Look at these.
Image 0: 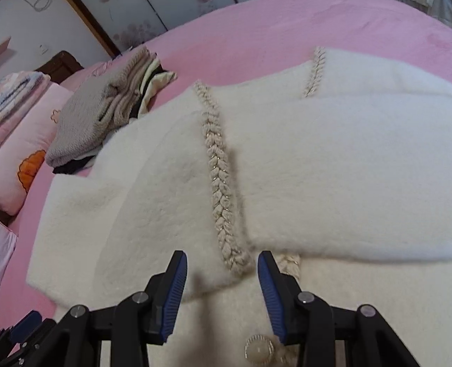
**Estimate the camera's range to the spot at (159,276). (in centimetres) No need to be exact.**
9 centimeters.

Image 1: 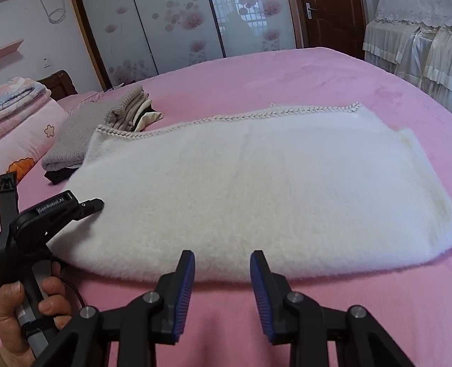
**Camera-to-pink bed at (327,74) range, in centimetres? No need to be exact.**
58 centimeters.

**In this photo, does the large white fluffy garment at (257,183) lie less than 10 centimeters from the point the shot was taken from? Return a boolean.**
False

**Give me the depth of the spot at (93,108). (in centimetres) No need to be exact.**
54 centimeters.

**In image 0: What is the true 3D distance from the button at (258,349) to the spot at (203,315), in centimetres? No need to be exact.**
4 centimeters.

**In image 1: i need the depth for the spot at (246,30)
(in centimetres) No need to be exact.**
163 centimeters.

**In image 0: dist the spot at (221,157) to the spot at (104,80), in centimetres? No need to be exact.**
45 centimeters.

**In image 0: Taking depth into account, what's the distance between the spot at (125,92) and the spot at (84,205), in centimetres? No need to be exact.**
23 centimeters.

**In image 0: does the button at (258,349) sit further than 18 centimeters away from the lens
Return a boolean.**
False

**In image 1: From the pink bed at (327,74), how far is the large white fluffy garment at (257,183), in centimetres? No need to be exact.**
59 centimeters.

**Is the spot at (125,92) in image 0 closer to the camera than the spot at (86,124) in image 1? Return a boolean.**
True

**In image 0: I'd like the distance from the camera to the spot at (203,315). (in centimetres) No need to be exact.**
13 centimeters.

